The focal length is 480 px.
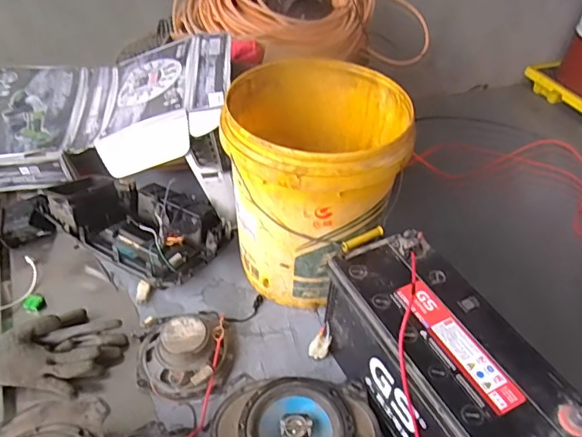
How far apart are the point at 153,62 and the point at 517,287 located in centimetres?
154.4

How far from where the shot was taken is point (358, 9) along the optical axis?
54.76 inches

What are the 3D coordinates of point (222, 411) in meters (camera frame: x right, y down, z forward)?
(-0.100, 0.282, 0.706)

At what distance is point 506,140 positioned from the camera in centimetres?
205.6

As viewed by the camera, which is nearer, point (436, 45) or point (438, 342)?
point (438, 342)

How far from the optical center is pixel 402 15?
4.729 ft

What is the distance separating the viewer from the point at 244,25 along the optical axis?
1.353 meters

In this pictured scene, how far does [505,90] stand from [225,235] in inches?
67.18

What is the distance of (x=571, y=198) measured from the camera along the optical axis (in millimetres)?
1769

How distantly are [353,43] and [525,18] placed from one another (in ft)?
2.976

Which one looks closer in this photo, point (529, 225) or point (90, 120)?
point (90, 120)

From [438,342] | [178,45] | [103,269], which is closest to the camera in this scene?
[438,342]

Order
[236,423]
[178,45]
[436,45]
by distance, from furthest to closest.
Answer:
[436,45], [178,45], [236,423]

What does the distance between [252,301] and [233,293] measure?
0.137ft

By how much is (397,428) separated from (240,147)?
1.498 feet

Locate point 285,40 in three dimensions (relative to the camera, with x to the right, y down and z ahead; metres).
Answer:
(-0.014, -0.504, 1.357)

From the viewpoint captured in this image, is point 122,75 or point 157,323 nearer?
point 157,323

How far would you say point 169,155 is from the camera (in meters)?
0.948

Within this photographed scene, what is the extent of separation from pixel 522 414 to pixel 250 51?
95.2 centimetres

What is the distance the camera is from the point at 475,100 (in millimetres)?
2212

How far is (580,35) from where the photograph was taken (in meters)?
1.713

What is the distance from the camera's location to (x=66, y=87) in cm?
108.6

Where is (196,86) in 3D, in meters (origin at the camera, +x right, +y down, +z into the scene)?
(-0.188, -0.262, 0.956)
